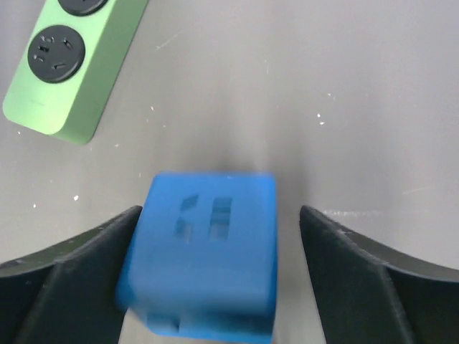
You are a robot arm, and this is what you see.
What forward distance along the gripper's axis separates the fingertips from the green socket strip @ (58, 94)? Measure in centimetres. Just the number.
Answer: 6.5
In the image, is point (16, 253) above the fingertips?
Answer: no
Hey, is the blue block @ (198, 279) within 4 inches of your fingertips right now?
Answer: yes
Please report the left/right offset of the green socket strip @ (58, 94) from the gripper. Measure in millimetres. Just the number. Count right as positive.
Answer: -99
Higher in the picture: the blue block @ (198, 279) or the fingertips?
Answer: the fingertips
